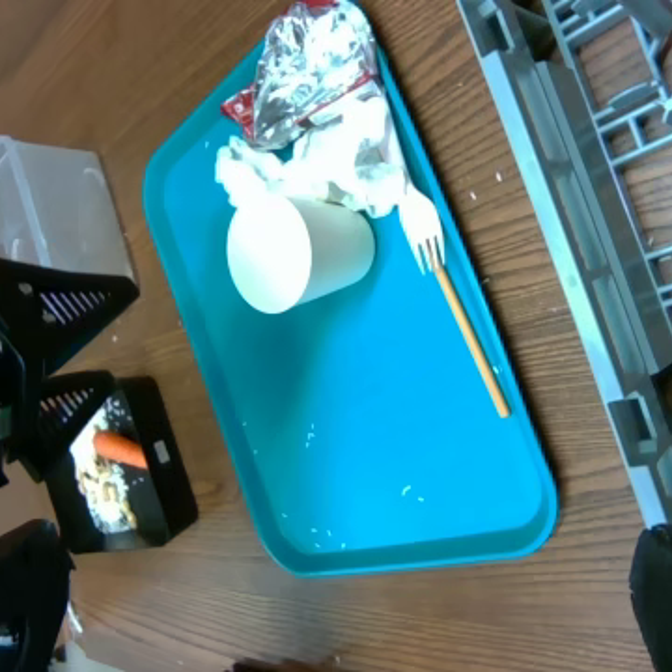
<question>left or right of the jaws: the grey rack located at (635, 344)
Tell me briefly.</question>
<answer>Right!</answer>
<question>How much does the wrist need to advance for the fingertips to be even with the cup (centimetres)? A rough figure will do. Answer in a sentence.</question>
<answer>I'd say 29cm.</answer>
<question>Looking down the gripper's axis, how far ahead of the tips is the grey rack (centimetres)? A rough figure will do. Tell me briefly.</question>
<answer>18cm or so.</answer>
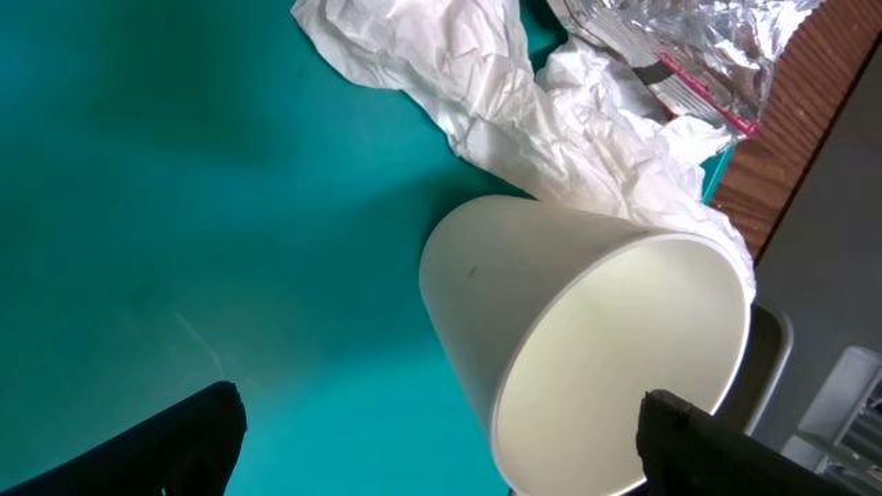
<question>left or right of the jaws: the white cup
Tell me briefly.</question>
<answer>Right!</answer>
<question>How much does the wrist need to advance for the fingertips to be even with the white cup (centimetres)? A rough figure will do. Answer in a sentence.</question>
<answer>I'd say 6cm.</answer>
<question>Looking down the gripper's axis, how far ahead of the tips is the foil wrapper (centimetres)? A rough figure will do. Tell me briefly.</question>
<answer>9cm or so.</answer>
